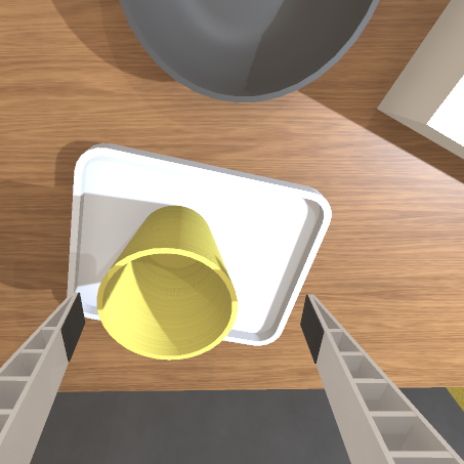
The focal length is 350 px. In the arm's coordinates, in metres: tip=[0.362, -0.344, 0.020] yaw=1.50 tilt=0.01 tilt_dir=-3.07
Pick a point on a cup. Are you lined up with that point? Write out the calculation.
Cup: pixel (169, 289)
Spot straight below the gripper: (194, 221)
Offset right in the image ≈ -0.017 m
Offset up in the image ≈ -0.042 m
Image right, in the arm's axes = (cos(yaw), sin(yaw)) = (cos(1.50), sin(1.50)) = (0.071, 0.997)
Image up, in the arm's axes = (-sin(yaw), cos(yaw)) = (-0.997, 0.071)
Move = offset right * image right + offset up * image up = -0.017 * (0.071, 0.997) + (-0.042) * (-0.997, 0.071) = (0.041, -0.020) m
New position = tip + move = (0.362, -0.344) + (0.041, -0.020) = (0.403, -0.364) m
Length of the move = sqrt(0.041^2 + (-0.020)^2) = 0.046 m
Lined up (within 0.02 m)? 0.046 >= 0.02, so no
